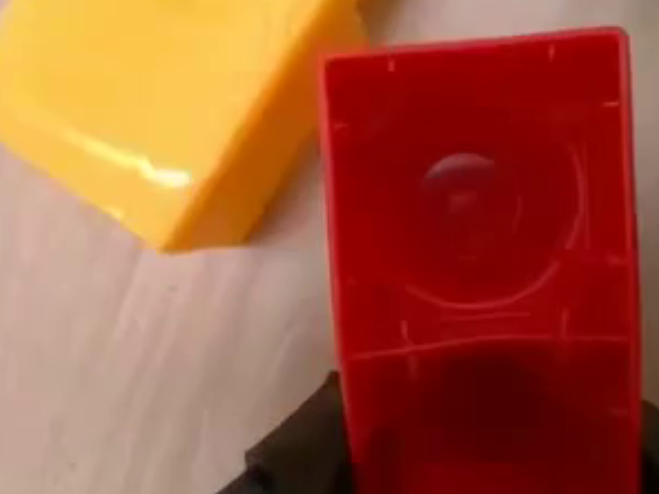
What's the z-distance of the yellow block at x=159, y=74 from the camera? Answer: It's about 8.8 cm away.
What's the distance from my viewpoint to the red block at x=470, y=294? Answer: 7.2 cm.
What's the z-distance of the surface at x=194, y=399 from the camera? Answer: Roughly 11.9 cm from the viewpoint.
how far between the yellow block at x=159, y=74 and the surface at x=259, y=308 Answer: approx 4.2 cm
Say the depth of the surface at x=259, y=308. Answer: About 11.6 cm.
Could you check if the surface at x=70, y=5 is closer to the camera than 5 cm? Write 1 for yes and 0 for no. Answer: 0
